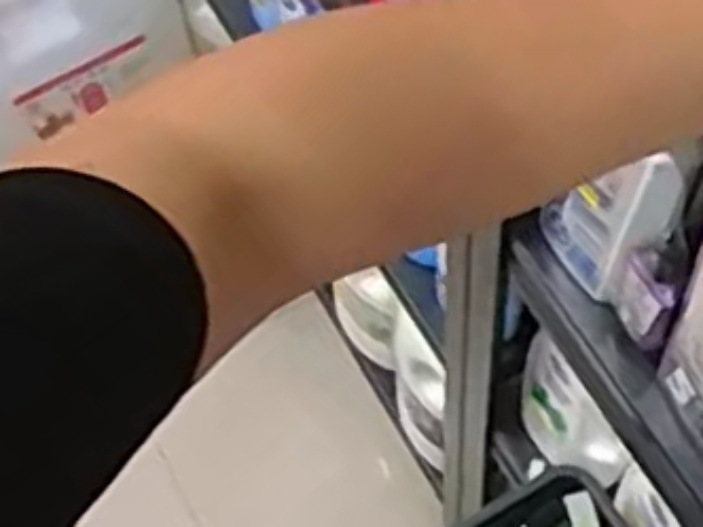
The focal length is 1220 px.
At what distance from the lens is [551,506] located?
1011 mm

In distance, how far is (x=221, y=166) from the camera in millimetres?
395

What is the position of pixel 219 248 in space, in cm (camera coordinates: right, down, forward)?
(-4.1, -0.5, 40.6)

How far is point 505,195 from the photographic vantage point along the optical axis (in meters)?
0.444

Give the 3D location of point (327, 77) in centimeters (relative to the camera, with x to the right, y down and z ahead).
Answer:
(-0.7, -6.1, 40.7)

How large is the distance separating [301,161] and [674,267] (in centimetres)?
39.3

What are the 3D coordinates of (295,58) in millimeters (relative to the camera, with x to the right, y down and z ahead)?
(-18, -68, 410)

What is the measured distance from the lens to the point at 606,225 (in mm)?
771

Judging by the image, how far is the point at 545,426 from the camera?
1.131m

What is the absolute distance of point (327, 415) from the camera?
1.885 meters

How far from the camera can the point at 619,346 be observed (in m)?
0.832

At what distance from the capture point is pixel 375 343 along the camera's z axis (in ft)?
5.210

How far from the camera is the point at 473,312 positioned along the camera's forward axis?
111.8cm
